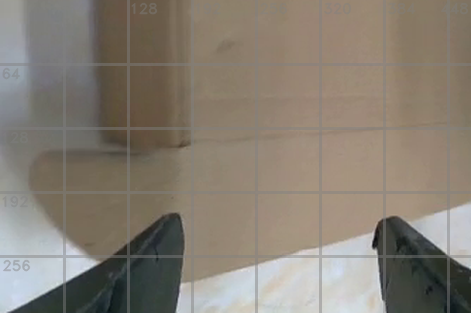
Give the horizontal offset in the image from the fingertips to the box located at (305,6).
right 8 millimeters
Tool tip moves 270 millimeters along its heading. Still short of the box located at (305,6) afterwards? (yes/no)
no
